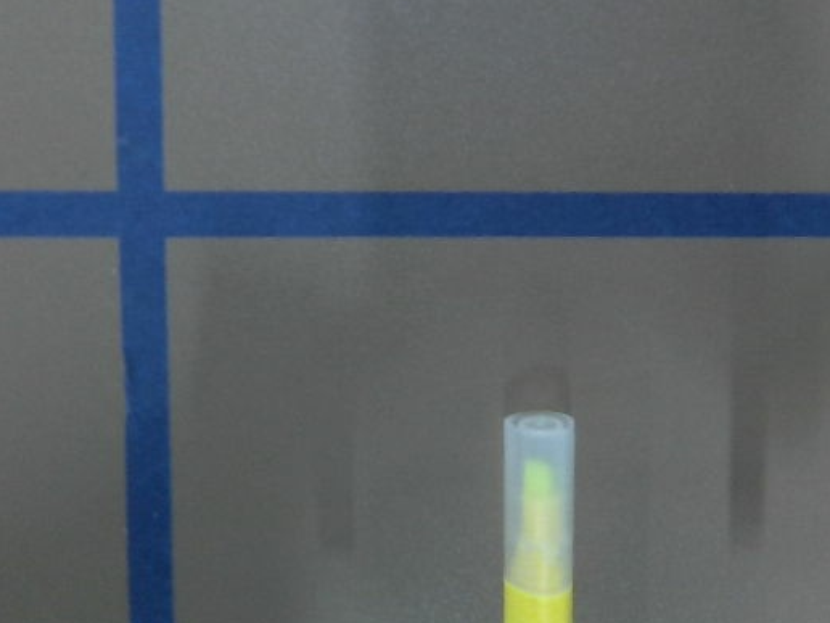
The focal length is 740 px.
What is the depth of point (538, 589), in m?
0.162
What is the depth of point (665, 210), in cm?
16.7
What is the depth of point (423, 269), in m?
0.166
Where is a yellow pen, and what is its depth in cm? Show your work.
Position in the image: (541, 435)
Opposite edges: (505, 527), (571, 527)
Apparent span = 571 - 505 = 66 px
Physical span ≈ 1.4 cm
Distance from the camera = focal length · physical span / apparent span = 740 · 1.4 / 66 = 15.7 cm
